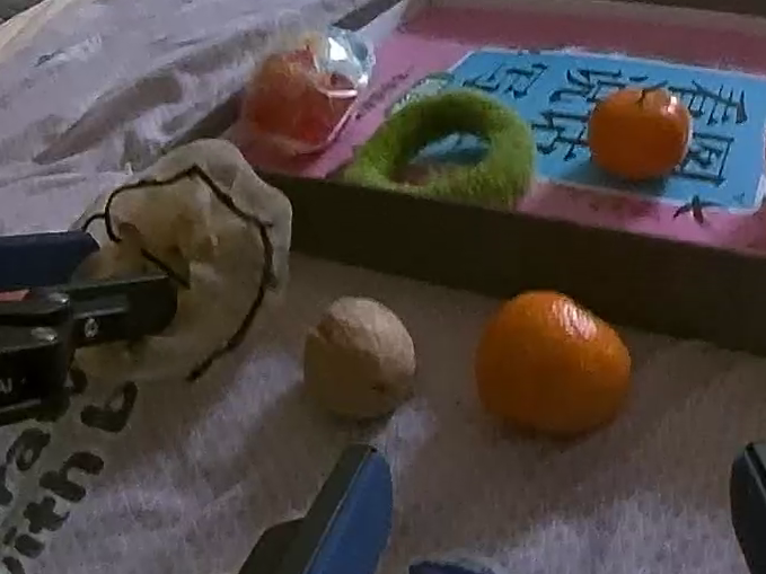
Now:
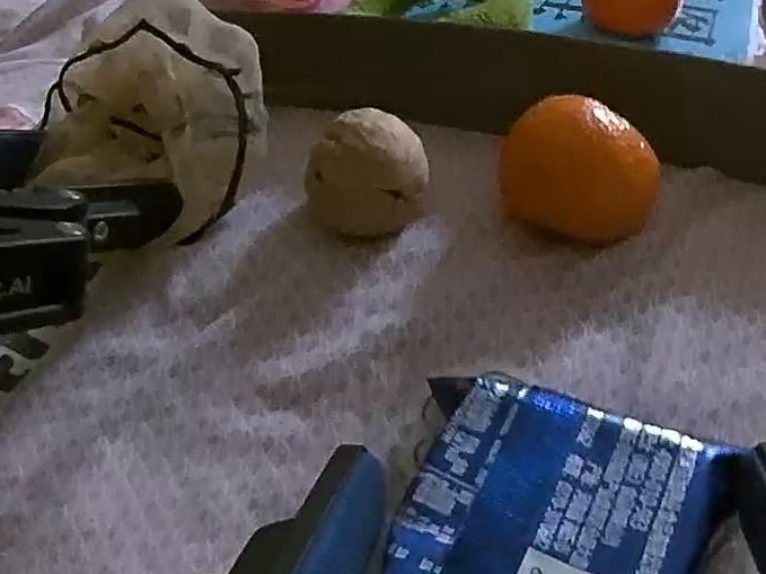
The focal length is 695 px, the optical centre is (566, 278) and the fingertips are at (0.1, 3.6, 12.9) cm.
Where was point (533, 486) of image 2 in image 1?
out of view
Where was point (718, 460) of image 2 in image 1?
out of view
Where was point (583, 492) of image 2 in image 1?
out of view
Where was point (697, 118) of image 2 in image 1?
[685, 294]
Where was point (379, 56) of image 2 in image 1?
[382, 222]
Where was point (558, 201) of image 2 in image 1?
[526, 403]
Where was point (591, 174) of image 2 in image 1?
[556, 379]
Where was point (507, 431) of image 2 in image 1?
out of view
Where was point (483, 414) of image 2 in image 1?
out of view
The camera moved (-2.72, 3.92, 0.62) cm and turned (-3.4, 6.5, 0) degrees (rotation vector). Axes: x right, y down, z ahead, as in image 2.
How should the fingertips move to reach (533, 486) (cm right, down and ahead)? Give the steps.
Same point in image 1: out of view, so can't triangulate
Depth ≈ 11.3 cm
Right of the camera = (x - centre x) * depth / focal length = (533 - 566) * 11.3 / 695 = -0.5 cm
Down from the camera = (y - centre y) * depth / focal length = (486 - 278) * 11.3 / 695 = 3.4 cm
Offset = (right, down, depth) - fingertips = (-0.5, 3.4, 11.3) - (0.1, 3.6, 12.9) = (-0.6, -0.2, -1.6) cm
Between the fingers? yes
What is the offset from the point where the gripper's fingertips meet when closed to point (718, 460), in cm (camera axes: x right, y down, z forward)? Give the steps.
Same point in image 1: out of view, so can't triangulate
Depth ≈ 12.0 cm
Right of the camera ≈ 2.7 cm
Down from the camera ≈ 3.3 cm
Offset = (right, down, depth) - fingertips = (2.7, 3.3, 12.0) - (0.1, 3.6, 12.9) = (2.6, -0.3, -0.9) cm
Between the fingers? maybe
